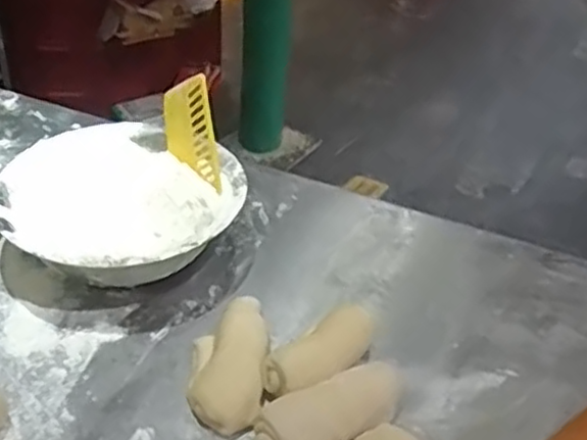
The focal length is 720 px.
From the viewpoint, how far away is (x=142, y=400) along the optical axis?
641mm

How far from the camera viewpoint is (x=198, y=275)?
78.4cm

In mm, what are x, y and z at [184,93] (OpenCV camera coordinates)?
(-128, -148, 837)

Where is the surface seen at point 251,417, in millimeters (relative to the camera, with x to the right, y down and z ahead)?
(-37, 174, 626)

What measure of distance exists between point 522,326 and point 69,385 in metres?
0.460

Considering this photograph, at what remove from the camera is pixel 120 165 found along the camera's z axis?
33.76 inches

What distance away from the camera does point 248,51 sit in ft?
7.789

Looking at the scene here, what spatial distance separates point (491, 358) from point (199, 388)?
0.286 meters

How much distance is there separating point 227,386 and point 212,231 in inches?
6.48

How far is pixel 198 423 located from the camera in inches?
24.61

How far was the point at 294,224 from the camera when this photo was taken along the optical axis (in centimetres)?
89.2

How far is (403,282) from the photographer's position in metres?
0.819

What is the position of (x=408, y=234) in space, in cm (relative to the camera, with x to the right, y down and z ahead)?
(13.2, 1.8, 87.6)

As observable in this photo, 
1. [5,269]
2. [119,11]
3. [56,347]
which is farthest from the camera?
[119,11]

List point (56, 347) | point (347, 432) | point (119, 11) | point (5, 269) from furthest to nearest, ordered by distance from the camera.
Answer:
point (119, 11), point (5, 269), point (56, 347), point (347, 432)

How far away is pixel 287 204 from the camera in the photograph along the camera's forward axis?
912 millimetres

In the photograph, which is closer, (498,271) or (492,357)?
(492,357)

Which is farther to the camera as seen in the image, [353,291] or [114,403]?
[353,291]

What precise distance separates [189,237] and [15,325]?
0.204 m

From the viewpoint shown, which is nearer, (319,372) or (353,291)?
(319,372)

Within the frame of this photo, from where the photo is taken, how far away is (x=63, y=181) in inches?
32.82

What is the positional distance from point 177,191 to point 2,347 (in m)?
0.248

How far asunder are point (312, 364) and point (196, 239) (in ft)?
0.565
